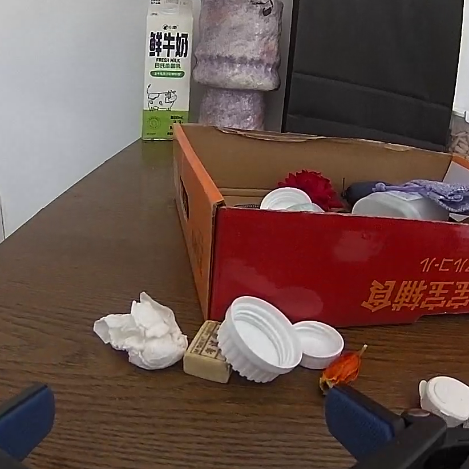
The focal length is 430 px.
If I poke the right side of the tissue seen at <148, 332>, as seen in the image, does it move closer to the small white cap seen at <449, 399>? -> no
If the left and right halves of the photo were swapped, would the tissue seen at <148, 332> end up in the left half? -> no
